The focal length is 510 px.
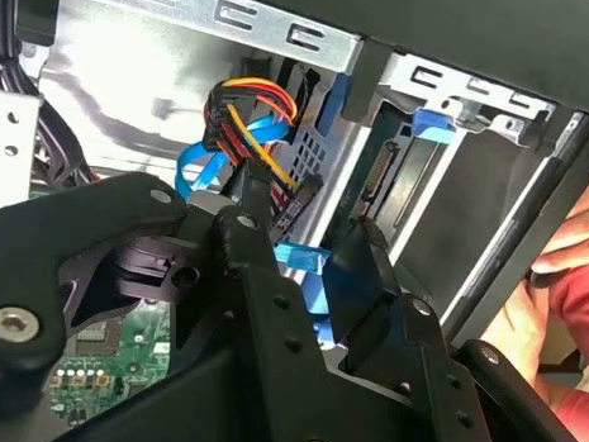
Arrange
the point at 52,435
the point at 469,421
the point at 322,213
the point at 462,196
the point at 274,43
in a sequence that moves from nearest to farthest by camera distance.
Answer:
the point at 52,435, the point at 469,421, the point at 274,43, the point at 322,213, the point at 462,196

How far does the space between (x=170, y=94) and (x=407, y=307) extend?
24.1 centimetres

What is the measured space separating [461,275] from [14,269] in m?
0.22

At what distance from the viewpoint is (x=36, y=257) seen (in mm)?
75

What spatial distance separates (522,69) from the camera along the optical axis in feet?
0.59

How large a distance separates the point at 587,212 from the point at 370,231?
15.02 inches

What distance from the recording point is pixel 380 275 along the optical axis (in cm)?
13.4

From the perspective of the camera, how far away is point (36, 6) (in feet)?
0.39

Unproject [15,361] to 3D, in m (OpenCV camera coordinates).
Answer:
(-0.034, 0.017, 0.059)

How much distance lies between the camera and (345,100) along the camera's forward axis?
6.52 inches

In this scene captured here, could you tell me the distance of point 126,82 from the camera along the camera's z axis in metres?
0.30

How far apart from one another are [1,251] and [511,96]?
0.18 m

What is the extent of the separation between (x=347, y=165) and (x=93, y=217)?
132 millimetres

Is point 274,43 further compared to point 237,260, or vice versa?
point 274,43

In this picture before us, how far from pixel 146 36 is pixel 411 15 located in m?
0.19

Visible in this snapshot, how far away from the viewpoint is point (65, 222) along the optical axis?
8.6 centimetres

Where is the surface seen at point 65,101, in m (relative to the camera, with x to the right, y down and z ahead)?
(-0.136, -0.071, 0.294)

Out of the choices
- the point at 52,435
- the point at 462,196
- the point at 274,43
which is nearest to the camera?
the point at 52,435

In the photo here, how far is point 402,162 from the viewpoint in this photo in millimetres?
208

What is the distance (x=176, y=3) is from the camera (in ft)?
0.43

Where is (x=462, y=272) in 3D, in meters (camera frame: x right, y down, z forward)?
(0.084, 0.026, 0.254)

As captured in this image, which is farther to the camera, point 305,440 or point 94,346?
point 94,346

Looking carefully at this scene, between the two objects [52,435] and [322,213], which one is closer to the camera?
[52,435]
